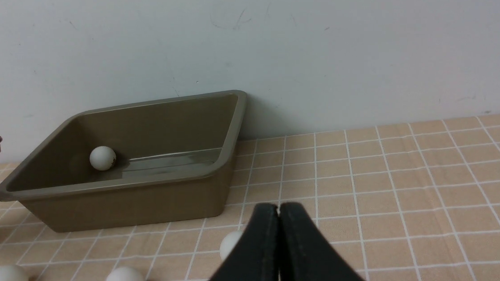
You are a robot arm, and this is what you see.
Width-wise, the white ball at x=102, y=156 comes in at 4 centimetres.
